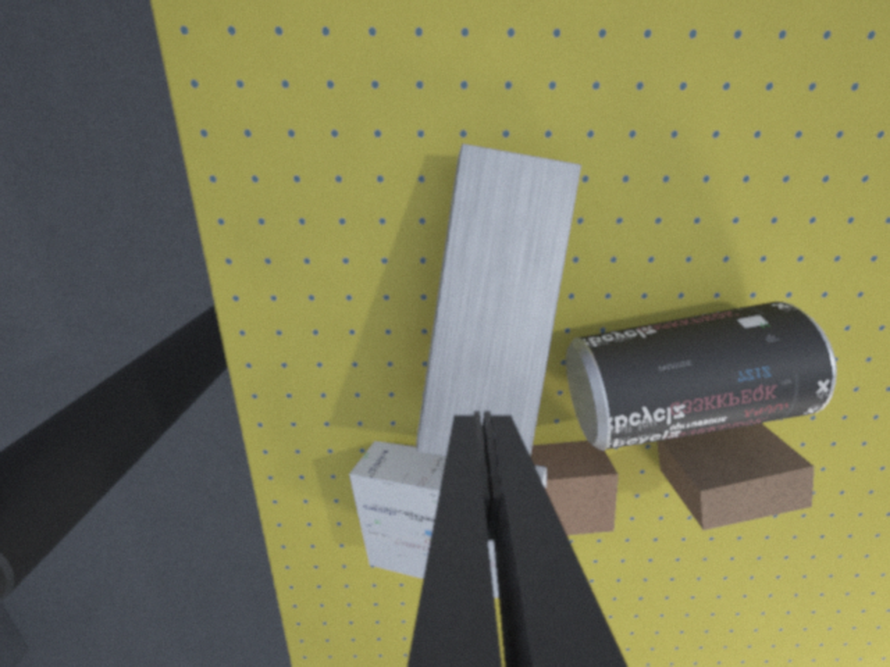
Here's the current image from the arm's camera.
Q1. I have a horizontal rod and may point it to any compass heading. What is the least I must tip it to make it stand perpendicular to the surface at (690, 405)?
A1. 84°

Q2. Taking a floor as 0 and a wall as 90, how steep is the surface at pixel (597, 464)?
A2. 90°

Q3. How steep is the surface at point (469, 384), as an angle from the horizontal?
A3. 16°

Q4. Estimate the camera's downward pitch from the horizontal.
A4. 67°

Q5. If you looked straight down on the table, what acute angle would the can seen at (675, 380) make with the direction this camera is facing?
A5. 82°

